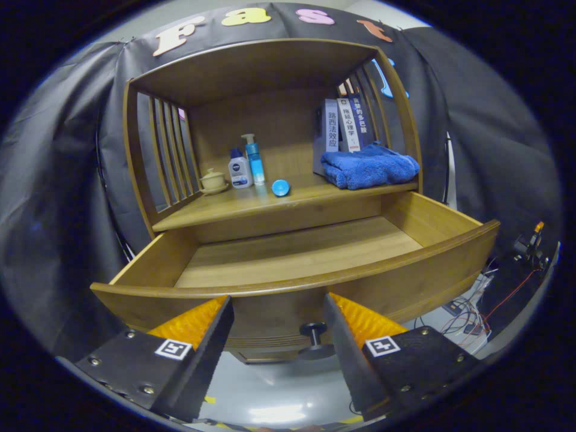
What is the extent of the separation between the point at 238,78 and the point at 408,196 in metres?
0.555

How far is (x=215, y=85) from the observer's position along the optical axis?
41.7cm

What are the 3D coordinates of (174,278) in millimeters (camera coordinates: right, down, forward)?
(-222, 138, 320)

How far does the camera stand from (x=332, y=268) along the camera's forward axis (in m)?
0.314

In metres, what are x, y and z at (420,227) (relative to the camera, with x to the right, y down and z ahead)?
(0.252, 0.021, 0.310)

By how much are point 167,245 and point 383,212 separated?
49.9cm

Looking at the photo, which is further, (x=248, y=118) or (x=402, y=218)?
(x=248, y=118)

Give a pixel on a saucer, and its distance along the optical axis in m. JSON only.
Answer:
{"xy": [215, 191], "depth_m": 0.560}

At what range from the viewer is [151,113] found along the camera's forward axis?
31.7cm

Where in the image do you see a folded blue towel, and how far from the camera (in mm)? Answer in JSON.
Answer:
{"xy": [369, 167], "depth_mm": 310}

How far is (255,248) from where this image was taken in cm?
42.6

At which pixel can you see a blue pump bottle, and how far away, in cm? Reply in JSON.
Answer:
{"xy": [255, 159], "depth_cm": 56.4}

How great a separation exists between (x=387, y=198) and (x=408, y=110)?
241 millimetres

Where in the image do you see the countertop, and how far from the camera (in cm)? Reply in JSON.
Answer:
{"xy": [245, 207], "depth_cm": 32.9}

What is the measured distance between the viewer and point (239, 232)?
18.68 inches

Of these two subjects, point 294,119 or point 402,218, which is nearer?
point 402,218

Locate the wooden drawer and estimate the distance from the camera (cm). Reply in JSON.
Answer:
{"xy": [431, 264], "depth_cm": 14.0}

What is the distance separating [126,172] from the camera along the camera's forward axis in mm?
529

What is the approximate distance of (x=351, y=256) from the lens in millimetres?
337

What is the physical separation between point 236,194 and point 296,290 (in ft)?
1.303

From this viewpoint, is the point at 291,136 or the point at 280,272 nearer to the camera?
the point at 280,272

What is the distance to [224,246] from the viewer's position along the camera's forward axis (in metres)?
0.454
